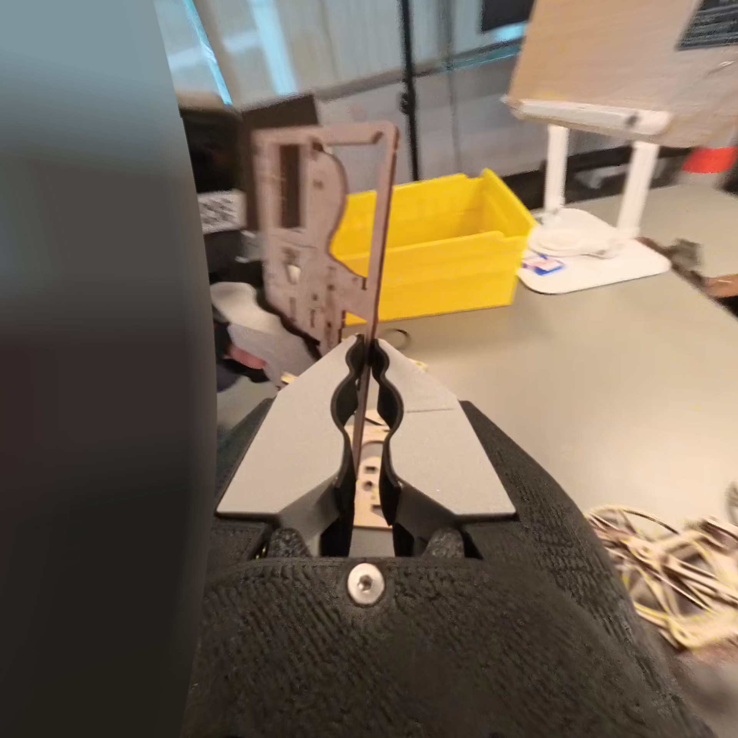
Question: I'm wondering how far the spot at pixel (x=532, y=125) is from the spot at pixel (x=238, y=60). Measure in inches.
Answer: Around 81.8 in, point to point.

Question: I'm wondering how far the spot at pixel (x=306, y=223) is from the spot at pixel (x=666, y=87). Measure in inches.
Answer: Around 14.4 in, point to point.

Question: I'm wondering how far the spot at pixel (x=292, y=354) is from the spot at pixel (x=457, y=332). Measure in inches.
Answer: Around 10.4 in, point to point.

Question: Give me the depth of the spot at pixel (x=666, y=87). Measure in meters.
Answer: 0.271 m from the camera.

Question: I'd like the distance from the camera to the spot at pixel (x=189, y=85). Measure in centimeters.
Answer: Roughly 220.6 cm.

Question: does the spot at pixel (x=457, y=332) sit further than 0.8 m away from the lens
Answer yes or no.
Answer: no

